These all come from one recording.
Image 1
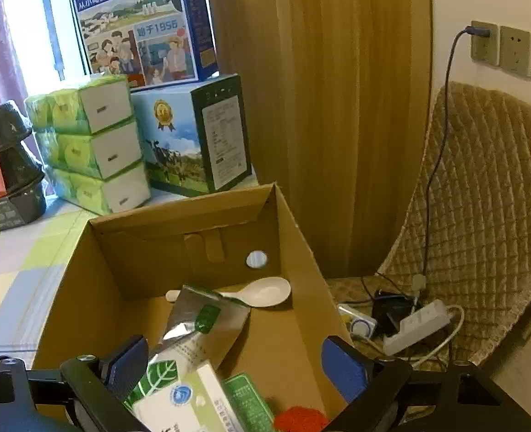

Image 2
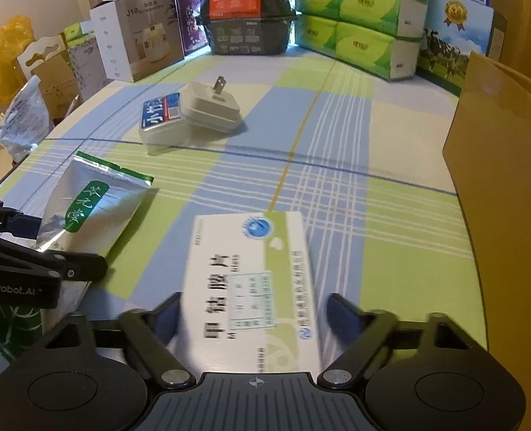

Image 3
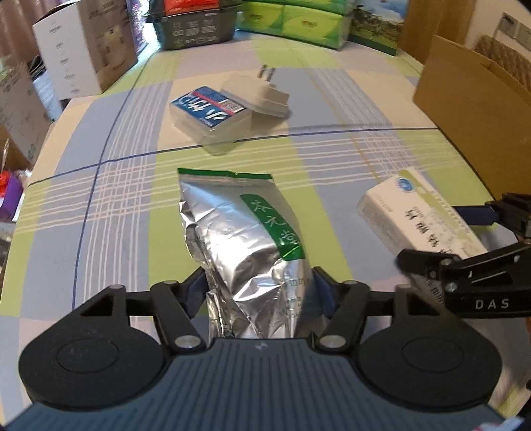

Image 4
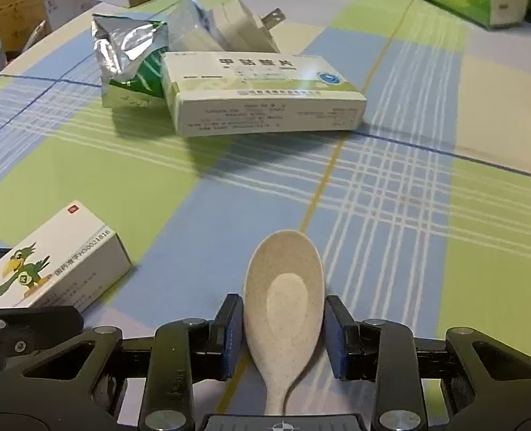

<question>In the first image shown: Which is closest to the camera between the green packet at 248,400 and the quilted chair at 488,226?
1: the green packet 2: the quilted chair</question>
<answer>1</answer>
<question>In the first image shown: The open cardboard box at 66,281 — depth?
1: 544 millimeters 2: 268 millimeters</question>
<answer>2</answer>
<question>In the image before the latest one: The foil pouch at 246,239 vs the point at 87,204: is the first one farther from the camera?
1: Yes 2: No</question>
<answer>2</answer>
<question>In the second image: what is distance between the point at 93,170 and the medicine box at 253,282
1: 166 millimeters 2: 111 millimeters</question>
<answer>1</answer>
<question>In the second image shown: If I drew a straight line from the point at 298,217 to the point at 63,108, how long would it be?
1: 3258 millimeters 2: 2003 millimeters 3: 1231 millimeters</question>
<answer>3</answer>
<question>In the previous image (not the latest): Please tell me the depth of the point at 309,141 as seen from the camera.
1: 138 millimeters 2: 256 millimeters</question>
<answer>2</answer>
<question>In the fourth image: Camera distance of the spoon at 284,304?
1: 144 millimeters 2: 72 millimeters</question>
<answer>1</answer>
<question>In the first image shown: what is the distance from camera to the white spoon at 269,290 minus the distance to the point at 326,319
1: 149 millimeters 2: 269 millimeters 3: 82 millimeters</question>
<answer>1</answer>
